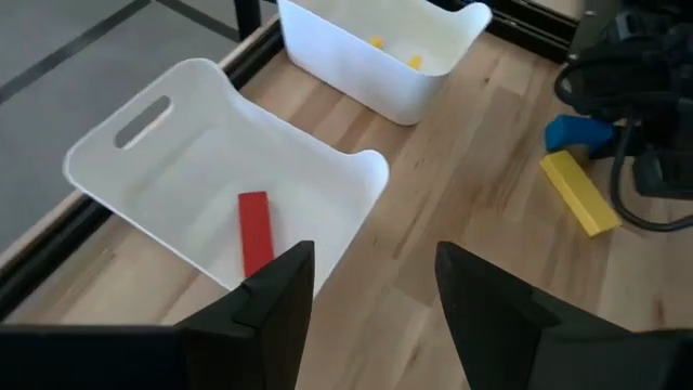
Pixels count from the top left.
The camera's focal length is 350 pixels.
Operator: Pushing the red block at 253,204 over toward the blue block at 571,130: left or right, camera view?
Robot: right
Operator: Would the blue block at 571,130 have to shift right in the image to move horizontally toward the red block at 253,204?
Robot: no
